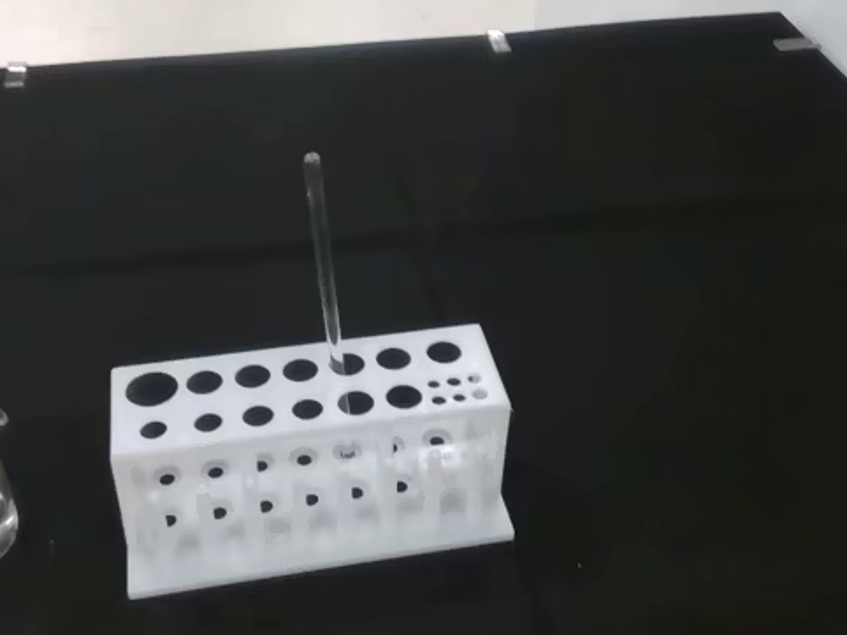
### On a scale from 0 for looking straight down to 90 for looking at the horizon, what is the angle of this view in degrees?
48°

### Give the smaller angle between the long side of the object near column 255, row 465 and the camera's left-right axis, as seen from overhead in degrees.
12°

